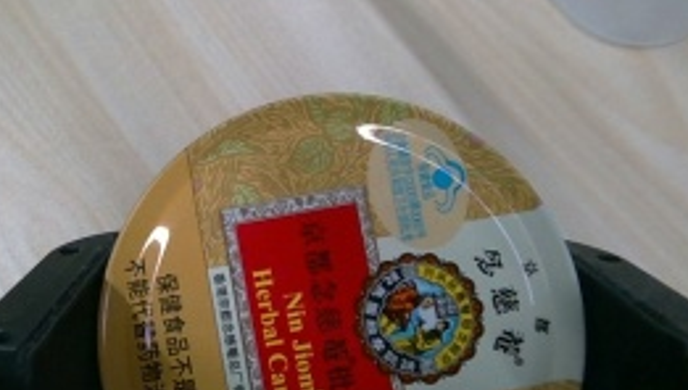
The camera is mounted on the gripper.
Q: How far off is the spot at (415, 364) from the round candy tin at (341, 317)?
A: 11 millimeters
Q: From where the camera is, is the round candy tin at (341, 317) the more distant one compared to the spot at (401, 88)?
A. No
B. Yes
A: A. No
Q: Would you say the spot at (9, 6) is behind the spot at (415, 364), depth-wise, from the camera's view?
A. Yes
B. No
A: A. Yes
Q: Tell me how far it is between the spot at (401, 88) and the spot at (307, 138).
A. 160 millimeters
B. 107 millimeters
A: B. 107 millimeters
Q: the camera and the spot at (346, 243) less than 200 millimeters apart?
A. No
B. Yes
A: B. Yes
Q: Using depth, how far is the spot at (301, 254) from the spot at (346, 243)?
A: 6 millimeters
Q: Report the depth value at the spot at (407, 138).
A. 73 millimeters
B. 159 millimeters
A: A. 73 millimeters
